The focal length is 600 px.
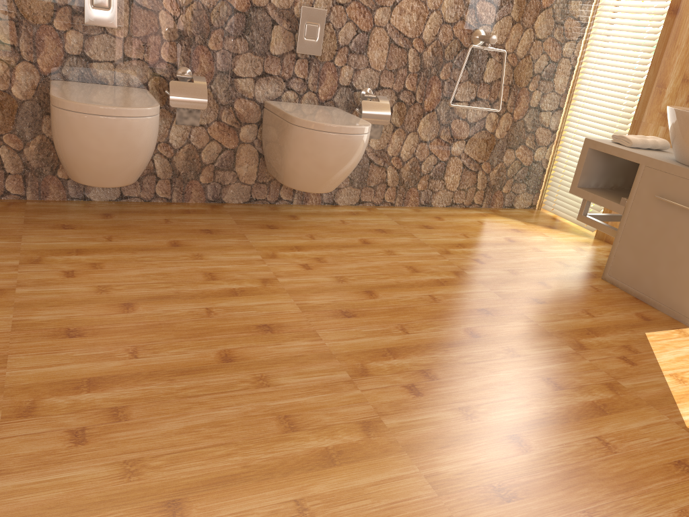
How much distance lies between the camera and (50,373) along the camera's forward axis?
57.1 inches

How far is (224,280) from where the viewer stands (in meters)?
2.09

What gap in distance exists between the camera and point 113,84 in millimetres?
2458

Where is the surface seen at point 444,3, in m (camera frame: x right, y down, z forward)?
(0.49, -1.24, 2.91)

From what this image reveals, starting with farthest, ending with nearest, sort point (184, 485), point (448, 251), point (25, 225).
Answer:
point (448, 251) → point (25, 225) → point (184, 485)

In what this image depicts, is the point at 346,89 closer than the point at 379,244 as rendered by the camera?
No

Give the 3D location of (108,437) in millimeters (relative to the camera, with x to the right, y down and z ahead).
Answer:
(-504, 383, 1275)

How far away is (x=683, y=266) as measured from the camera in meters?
2.35

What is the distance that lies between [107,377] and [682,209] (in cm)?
216

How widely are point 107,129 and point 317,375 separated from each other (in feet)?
3.76

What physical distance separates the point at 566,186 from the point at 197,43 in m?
2.25

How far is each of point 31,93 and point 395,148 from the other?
169cm

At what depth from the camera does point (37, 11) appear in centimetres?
226

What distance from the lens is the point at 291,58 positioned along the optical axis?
8.91 ft

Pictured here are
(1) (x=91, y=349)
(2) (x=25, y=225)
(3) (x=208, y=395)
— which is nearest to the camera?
(3) (x=208, y=395)

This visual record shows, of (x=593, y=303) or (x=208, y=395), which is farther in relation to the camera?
(x=593, y=303)

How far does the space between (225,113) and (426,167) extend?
1137 mm

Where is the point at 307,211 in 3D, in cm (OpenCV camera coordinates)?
(-19, -23, 297)

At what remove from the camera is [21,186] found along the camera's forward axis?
8.10ft

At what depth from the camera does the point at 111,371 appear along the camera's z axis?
150cm

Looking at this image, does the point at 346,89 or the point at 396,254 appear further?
the point at 346,89

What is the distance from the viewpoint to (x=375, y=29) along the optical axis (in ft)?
9.26

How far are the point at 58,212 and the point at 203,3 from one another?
1.05 m
